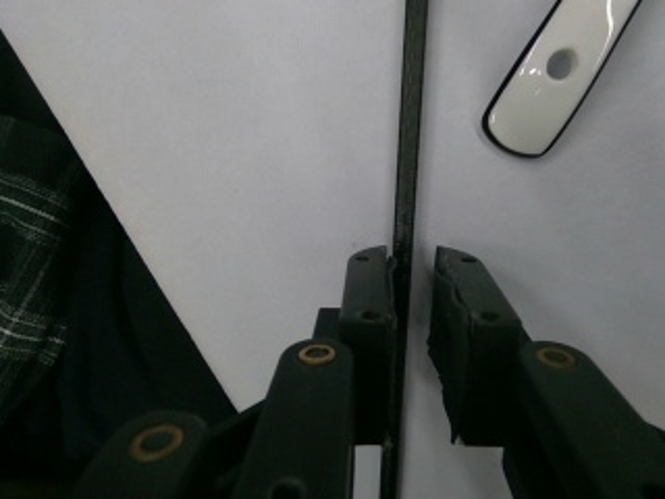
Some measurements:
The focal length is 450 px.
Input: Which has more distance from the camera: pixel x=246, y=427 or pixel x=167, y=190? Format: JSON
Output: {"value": "pixel x=167, y=190"}
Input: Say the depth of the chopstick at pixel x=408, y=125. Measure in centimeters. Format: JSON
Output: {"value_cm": 10}
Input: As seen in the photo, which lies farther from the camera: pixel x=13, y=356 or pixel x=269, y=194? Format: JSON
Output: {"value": "pixel x=13, y=356"}
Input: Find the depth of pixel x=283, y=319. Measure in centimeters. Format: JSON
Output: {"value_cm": 12}
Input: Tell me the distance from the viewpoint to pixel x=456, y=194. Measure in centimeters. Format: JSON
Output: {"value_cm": 10}
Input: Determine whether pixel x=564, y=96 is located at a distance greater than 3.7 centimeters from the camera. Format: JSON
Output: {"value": true}
